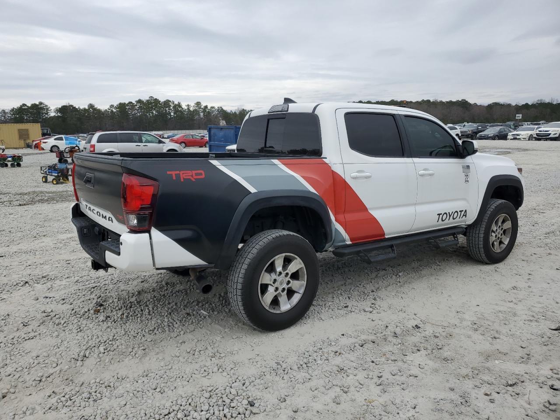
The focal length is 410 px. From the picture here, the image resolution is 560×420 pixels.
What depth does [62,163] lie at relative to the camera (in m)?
13.9

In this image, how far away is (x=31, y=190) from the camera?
491 inches

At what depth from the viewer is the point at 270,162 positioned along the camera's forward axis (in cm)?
344

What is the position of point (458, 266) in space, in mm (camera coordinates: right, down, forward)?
(2236, 711, 5113)

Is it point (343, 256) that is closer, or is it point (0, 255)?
point (343, 256)

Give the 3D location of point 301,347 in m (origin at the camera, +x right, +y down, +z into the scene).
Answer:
(0.17, 1.10, 3.27)

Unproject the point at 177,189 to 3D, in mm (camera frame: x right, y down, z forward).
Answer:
(-743, -148, 2965)

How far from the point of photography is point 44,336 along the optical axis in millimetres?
3436

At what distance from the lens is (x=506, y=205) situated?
5.14 m

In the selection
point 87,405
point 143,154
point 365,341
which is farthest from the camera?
point 143,154

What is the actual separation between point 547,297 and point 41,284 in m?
5.37

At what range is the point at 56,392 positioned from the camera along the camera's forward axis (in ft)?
8.93

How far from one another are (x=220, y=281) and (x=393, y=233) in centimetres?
196

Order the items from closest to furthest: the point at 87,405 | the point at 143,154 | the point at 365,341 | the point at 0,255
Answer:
1. the point at 87,405
2. the point at 365,341
3. the point at 143,154
4. the point at 0,255

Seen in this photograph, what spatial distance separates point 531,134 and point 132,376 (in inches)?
1512

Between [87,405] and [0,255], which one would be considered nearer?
[87,405]

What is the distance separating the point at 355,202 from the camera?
3.84m

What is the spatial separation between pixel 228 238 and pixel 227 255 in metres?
0.14

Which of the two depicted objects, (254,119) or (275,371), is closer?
(275,371)

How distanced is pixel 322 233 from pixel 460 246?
3.19 metres

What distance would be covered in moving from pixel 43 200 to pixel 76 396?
30.6ft

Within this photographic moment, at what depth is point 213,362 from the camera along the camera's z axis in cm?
307

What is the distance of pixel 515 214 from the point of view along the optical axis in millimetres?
5301
